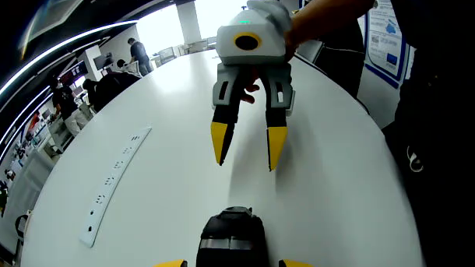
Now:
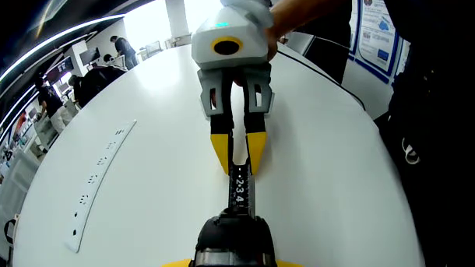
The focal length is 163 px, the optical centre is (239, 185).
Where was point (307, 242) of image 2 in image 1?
[314, 245]
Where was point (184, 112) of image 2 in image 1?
[198, 120]
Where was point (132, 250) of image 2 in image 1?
[146, 248]
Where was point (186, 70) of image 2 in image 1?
[200, 78]
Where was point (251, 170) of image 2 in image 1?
moved
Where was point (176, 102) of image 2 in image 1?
[190, 110]
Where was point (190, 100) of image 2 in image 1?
[204, 109]
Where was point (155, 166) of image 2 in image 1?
[171, 170]
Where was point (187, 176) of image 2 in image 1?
[201, 181]
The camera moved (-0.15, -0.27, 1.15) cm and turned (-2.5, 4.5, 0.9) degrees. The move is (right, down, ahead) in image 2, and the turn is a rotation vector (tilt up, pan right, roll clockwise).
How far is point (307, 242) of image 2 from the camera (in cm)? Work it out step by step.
In image 1: (314, 245)
Lens distortion: too large to triangulate
Depth by eye ≈ 15.5 cm
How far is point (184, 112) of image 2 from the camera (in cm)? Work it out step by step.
In image 1: (198, 120)
Lens distortion: too large to triangulate
Depth by eye ≈ 29.4 cm
